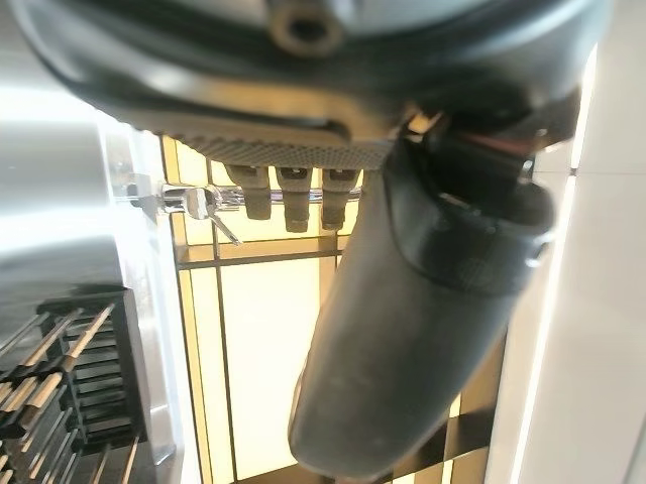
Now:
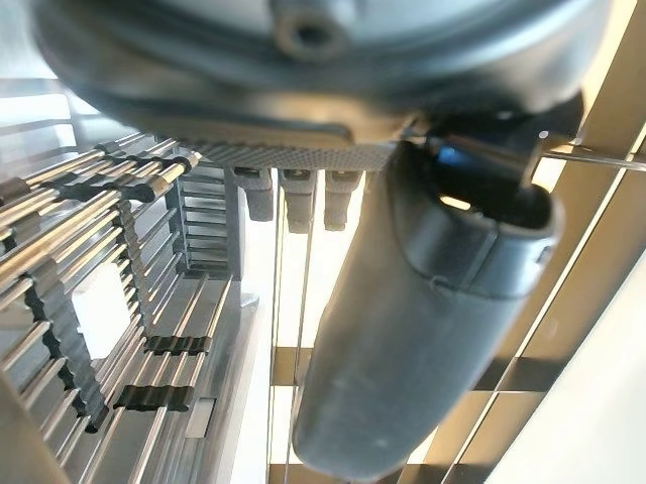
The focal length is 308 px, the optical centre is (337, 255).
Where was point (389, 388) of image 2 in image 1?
on the gripper
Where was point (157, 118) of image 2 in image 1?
on the gripper
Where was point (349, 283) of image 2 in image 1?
on the gripper
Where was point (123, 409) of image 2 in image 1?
out of view
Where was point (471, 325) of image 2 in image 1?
on the gripper
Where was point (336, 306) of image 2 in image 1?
on the gripper
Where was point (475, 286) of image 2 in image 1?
on the gripper
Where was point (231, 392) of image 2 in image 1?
out of view
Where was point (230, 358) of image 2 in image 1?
out of view
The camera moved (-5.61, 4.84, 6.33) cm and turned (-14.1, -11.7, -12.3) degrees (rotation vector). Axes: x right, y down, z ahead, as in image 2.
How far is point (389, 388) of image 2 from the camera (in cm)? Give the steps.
In image 1: it moves with the camera, so can't triangulate
Estimated depth ≈ 6.4 cm
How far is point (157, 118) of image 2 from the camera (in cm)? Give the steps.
In image 1: it moves with the camera, so can't triangulate
Estimated depth ≈ 5.4 cm
